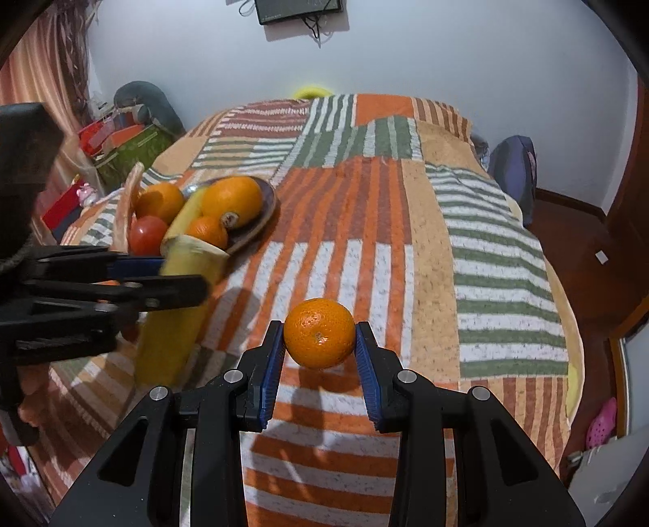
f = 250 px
closer to camera: the point at (x=400, y=102) or the point at (x=278, y=407)?
A. the point at (x=400, y=102)
B. the point at (x=278, y=407)
B.
closer to camera: the point at (x=178, y=375) or the point at (x=461, y=167)?
A. the point at (x=178, y=375)
B. the point at (x=461, y=167)
A.
closer to camera: the point at (x=322, y=472) or the point at (x=202, y=314)?
A. the point at (x=202, y=314)
B. the point at (x=322, y=472)
B.
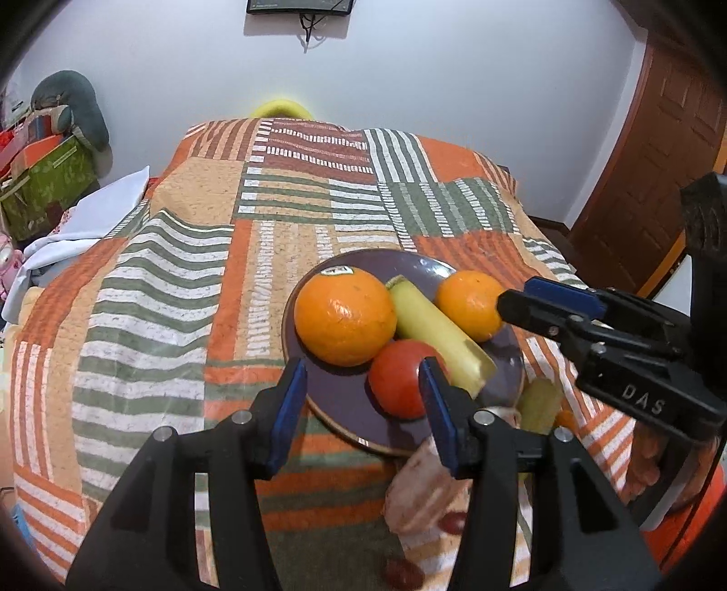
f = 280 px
closer to camera: the point at (x=437, y=178) or the point at (x=370, y=503)?
A. the point at (x=437, y=178)
B. the point at (x=370, y=503)
B.
closer to camera: the point at (x=503, y=77) or the point at (x=351, y=465)?
A. the point at (x=503, y=77)
B. the point at (x=351, y=465)
B.
closer to camera: the point at (x=341, y=448) or the point at (x=351, y=139)?
A. the point at (x=351, y=139)
B. the point at (x=341, y=448)
B.
